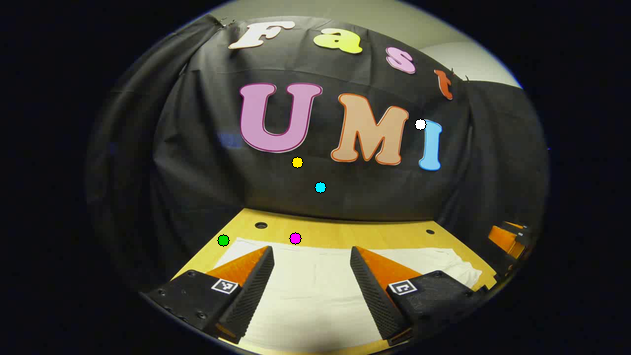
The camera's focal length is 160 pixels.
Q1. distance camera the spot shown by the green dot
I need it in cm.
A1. Around 44.0 cm

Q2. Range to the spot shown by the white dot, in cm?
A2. Around 52.5 cm

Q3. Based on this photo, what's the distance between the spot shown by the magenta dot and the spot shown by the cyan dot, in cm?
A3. Around 24.7 cm

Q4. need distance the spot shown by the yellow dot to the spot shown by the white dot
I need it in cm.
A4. Around 55.4 cm

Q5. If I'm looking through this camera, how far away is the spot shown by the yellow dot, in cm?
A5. Around 59.2 cm

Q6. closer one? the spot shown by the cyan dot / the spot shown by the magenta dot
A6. The spot shown by the magenta dot

